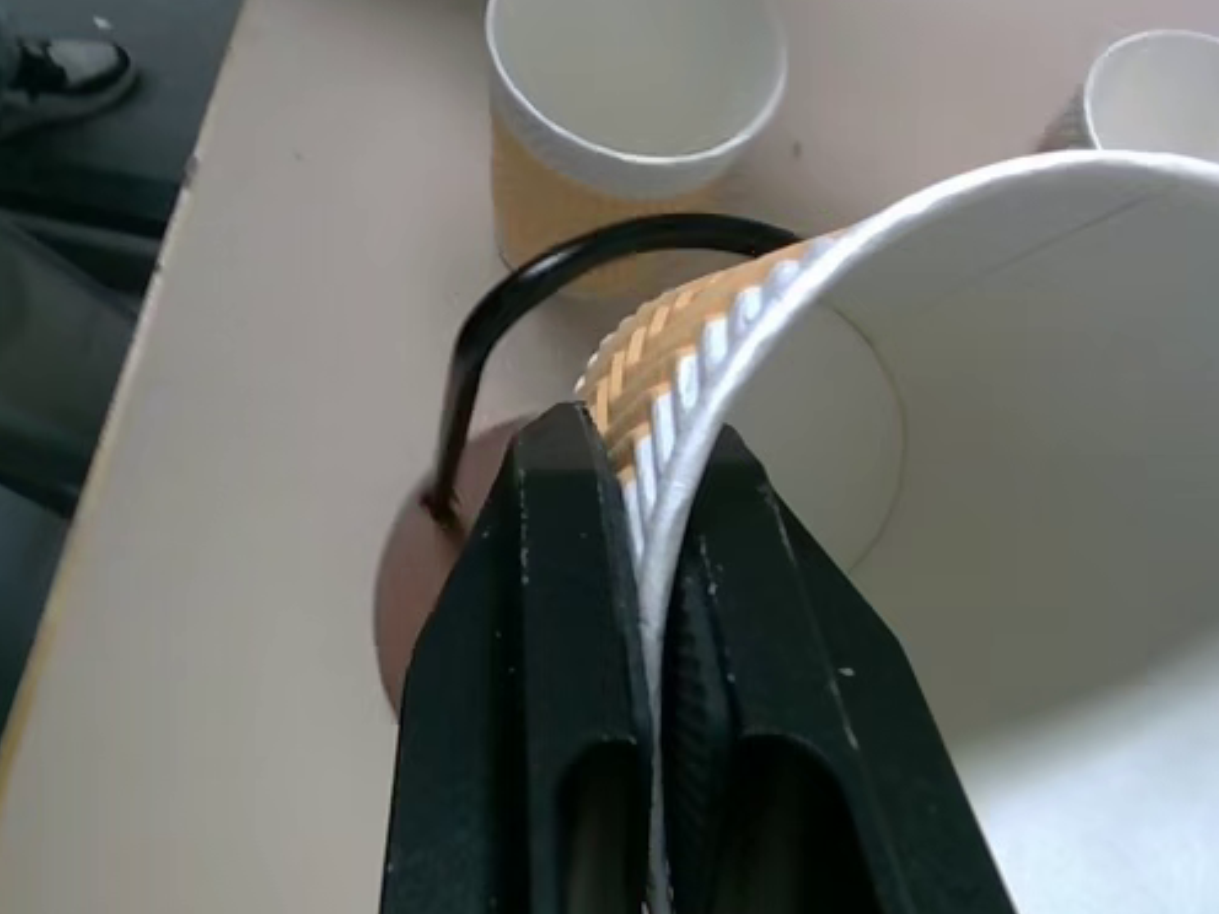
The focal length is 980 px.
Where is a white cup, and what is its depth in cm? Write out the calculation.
Location: (635, 47)
Edge pixels: (493, 98), (783, 84)
Span in pixels = sqrt((783 - 493)^2 + (98 - 84)^2) = 290 px
Actual span ≈ 6.9 cm
Depth = focal length * actual span / span in pixels = 980 * 6.9 / 290 = 23.3 cm
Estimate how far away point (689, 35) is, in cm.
25.5
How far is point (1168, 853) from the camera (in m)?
0.106
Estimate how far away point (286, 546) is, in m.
0.251
